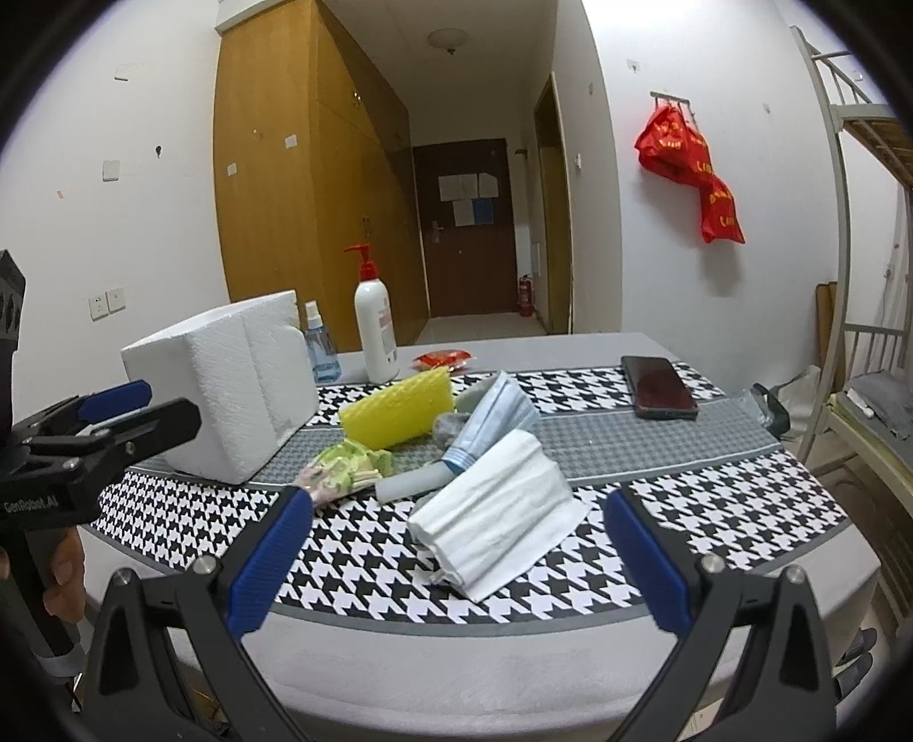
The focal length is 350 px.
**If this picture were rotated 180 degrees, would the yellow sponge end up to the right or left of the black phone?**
right

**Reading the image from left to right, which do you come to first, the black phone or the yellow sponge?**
the yellow sponge

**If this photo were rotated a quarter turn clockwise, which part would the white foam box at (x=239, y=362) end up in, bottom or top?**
top

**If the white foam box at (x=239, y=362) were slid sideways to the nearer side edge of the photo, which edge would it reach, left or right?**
left

